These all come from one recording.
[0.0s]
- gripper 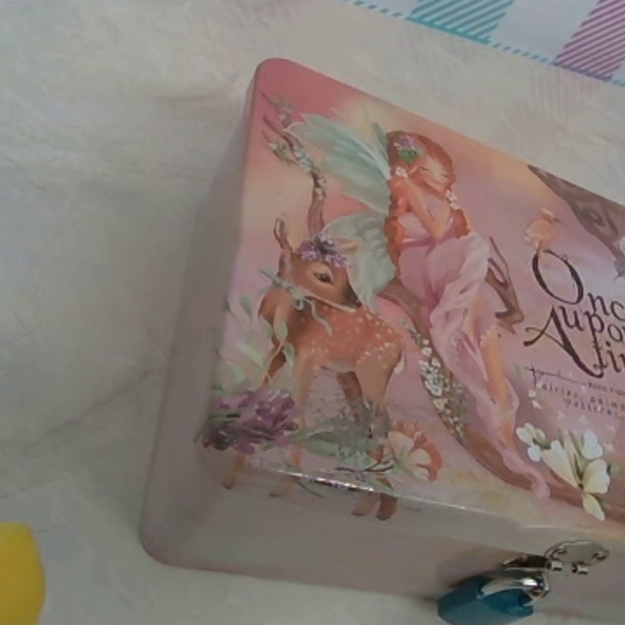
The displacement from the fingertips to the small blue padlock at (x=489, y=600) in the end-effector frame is four centimetres right, twelve centimetres down and ten centimetres forward.
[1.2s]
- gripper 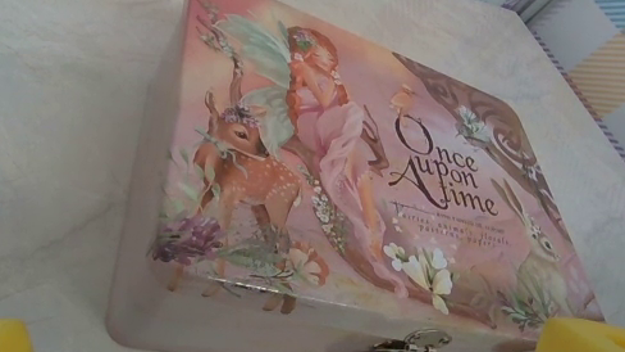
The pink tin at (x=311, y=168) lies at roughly twenty-two centimetres from the camera.
